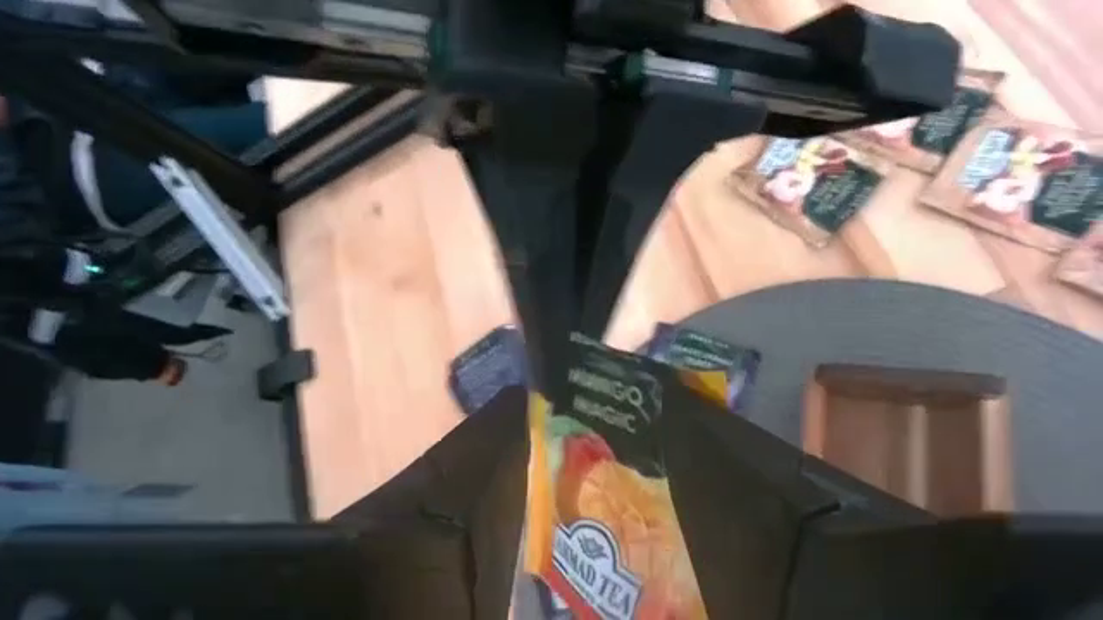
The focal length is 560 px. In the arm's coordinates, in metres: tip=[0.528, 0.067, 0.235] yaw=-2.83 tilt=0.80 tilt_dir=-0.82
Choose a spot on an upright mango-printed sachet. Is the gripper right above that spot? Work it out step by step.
Upright mango-printed sachet: at (595, 483)
Spot straight below the gripper: (624, 420)
Error right in the picture ≈ -0.010 m
Error up in the picture ≈ -0.012 m
Picture right, in the arm's axes = (cos(yaw), sin(yaw)) = (cos(-2.83), sin(-2.83)) = (-0.952, -0.307)
Picture up, in the arm's axes = (-sin(yaw), cos(yaw)) = (0.307, -0.952)
Move = error right × picture right + error up × picture up = -0.010 × (-0.952, -0.307) + (-0.012) × (0.307, -0.952) = (0.006, 0.014) m
Goal = tip + move = (0.528, 0.067) + (0.006, 0.014) = (0.534, 0.081) m
Distance to move = √(0.006² + 0.014²) = 0.015 m
Lined up (within 0.02 m)? 0.015 < 0.02, so yes
